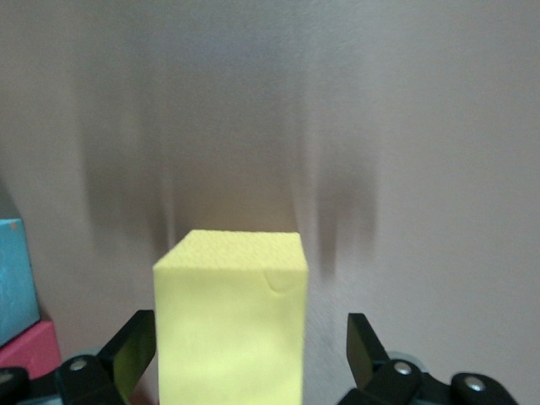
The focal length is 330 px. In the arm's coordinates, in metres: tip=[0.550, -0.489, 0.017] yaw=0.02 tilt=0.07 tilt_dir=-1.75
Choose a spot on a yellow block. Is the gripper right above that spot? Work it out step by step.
Yellow block: at (231, 287)
Where the gripper would land: (252, 329)
Error right in the picture: about -0.003 m
Error up in the picture: about 0.041 m
Picture right, in the arm's axes = (cos(yaw), sin(yaw)) = (cos(0.02), sin(0.02)) = (1.000, 0.020)
Picture up, in the arm's axes = (-sin(yaw), cos(yaw)) = (-0.020, 1.000)
Move = error right * picture right + error up * picture up = -0.003 * (1.000, 0.020) + 0.041 * (-0.020, 1.000) = (-0.004, 0.041) m
Target = tip + move = (0.550, -0.489) + (-0.004, 0.041) = (0.546, -0.448) m
Distance to move = sqrt((-0.004)^2 + 0.041^2) = 0.041 m
Lined up (within 0.02 m)? 0.041 >= 0.02, so no
